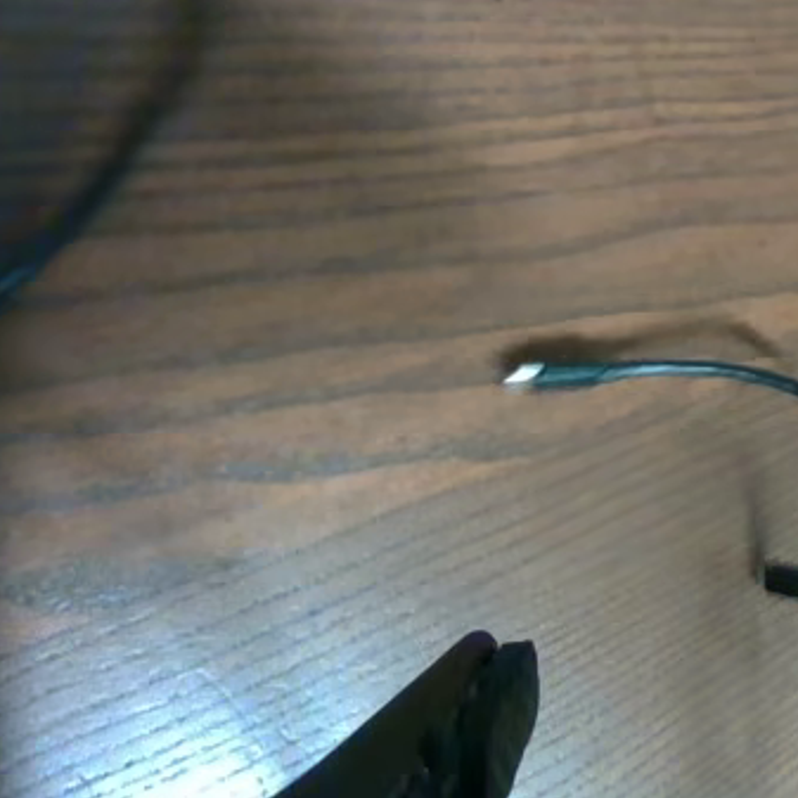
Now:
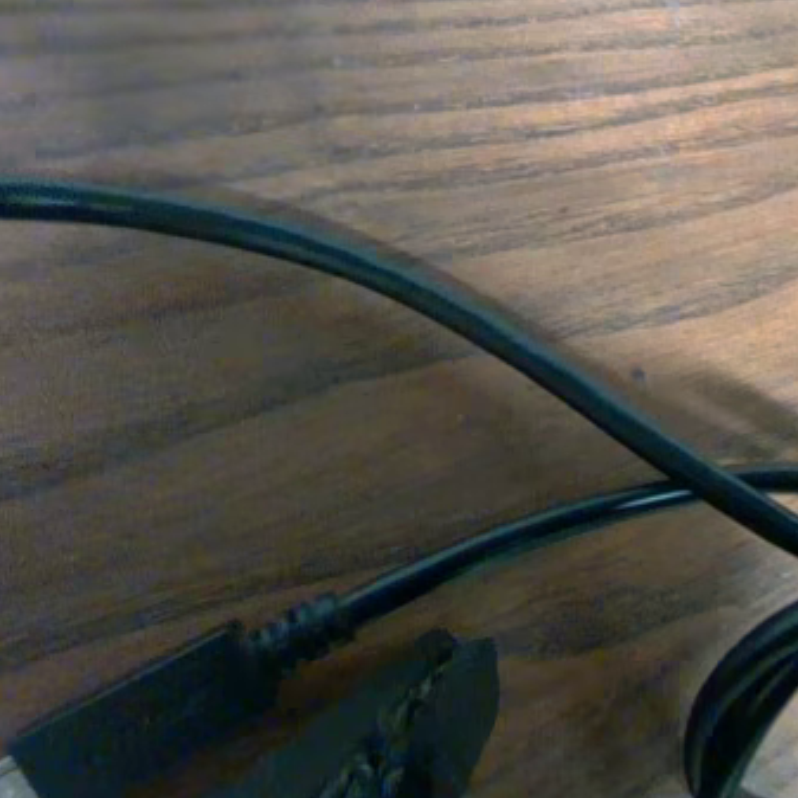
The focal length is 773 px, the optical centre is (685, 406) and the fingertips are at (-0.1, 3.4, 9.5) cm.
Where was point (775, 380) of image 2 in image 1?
out of view
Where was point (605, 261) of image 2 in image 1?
[757, 189]
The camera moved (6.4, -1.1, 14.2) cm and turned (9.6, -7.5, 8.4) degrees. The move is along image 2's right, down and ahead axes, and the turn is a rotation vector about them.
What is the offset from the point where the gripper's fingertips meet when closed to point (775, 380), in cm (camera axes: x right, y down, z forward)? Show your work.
In image 1: out of view, so can't triangulate
Depth: about 13.5 cm
Right of the camera = (x - centre x) * depth / focal length = (775 - 685) * 13.5 / 773 = 1.6 cm
Down from the camera = (y - centre y) * depth / focal length = (380 - 406) * 13.5 / 773 = -0.5 cm
Offset = (right, down, depth) - fingertips = (1.6, -0.5, 13.5) - (-0.1, 3.4, 9.5) = (1.7, -3.9, 4.0) cm
Would closing now pinch that exact spot? no
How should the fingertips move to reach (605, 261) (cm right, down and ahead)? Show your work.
In image 1: (757, 189)
Lens distortion: small
Corrected for the turn = (757, 189) rotated by (-9.6, 7.5, -8.4) degrees = (834, 305)
Shift in x = 834 - 605 = 229 px
Pixels from centre = 834 - 685 = 149 px
Depth = (focal length * move right - pixels from centre * move ahead) / shift = (773 * 6.4 - 149 * 14.2) / 229 = (4947.2 - 2115.8) / 229 = 2831.4 / 229 = 12.4 cm
Right of the camera = (x - centre x) * depth / focal length = (605 - 685) * 12.4 / 773 = -1.3 cm
Down from the camera = (y - centre y) * depth / focal length = (261 - 406) * 12.4 / 773 = -2.3 cm
Offset = (right, down, depth) - fingertips = (-1.3, -2.3, 12.4) - (-0.1, 3.4, 9.5) = (-1.2, -5.7, 2.9) cm
Would closing now pinch that exact spot? no
